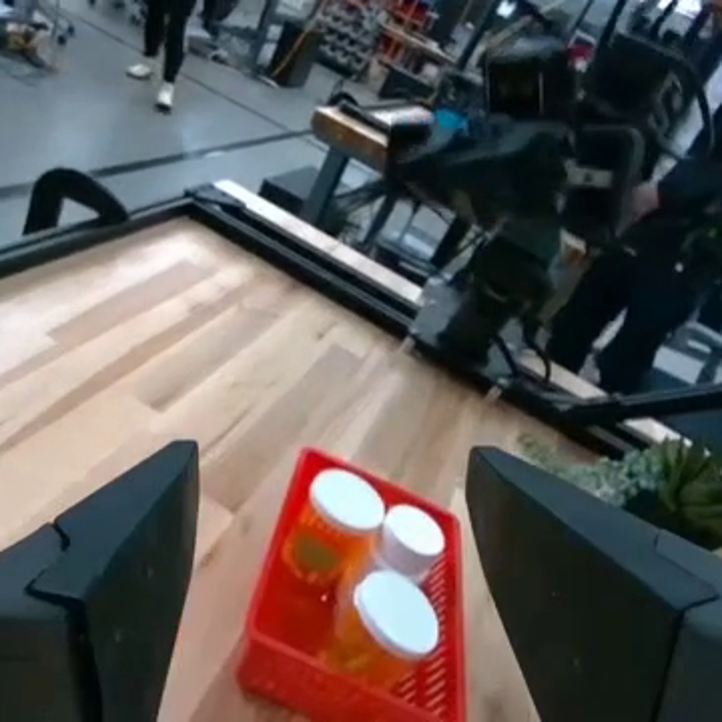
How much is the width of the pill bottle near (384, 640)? Approximately 5.5 cm
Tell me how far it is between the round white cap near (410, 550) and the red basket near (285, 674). Approximately 9.8 cm
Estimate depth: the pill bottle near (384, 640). Approximately 30.3 cm
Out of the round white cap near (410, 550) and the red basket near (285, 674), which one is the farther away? The round white cap
